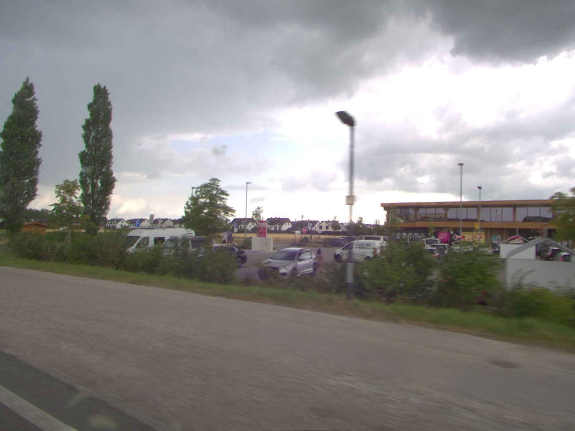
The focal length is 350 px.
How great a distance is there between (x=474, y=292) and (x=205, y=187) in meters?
12.5

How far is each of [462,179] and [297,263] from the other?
1881cm

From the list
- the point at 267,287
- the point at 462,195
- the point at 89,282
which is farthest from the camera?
the point at 462,195

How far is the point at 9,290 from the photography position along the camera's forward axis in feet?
30.8

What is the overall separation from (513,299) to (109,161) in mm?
41194

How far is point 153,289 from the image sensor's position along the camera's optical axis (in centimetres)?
1005

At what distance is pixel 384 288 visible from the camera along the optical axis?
1012cm

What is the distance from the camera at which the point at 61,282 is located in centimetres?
1103

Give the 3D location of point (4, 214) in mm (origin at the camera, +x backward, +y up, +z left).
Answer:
(-34157, 38, 26276)

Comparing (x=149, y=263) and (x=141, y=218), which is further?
(x=141, y=218)

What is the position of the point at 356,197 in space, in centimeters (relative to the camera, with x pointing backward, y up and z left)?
(-780, 39, -155)

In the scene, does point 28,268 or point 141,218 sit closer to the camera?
point 28,268

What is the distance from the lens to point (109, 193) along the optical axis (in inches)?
1616

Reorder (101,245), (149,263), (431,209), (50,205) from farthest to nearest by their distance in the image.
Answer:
(431,209) → (50,205) → (101,245) → (149,263)

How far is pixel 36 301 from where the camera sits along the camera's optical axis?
796cm

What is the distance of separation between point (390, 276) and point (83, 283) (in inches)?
363

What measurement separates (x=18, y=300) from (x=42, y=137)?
113 ft

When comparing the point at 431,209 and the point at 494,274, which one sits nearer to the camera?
the point at 494,274

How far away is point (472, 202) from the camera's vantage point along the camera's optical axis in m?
62.8

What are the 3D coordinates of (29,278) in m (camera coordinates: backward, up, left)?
(-11.77, -1.98, 8.29)

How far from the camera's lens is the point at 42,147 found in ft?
119

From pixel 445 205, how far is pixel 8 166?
211 ft

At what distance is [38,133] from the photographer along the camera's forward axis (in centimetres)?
3539
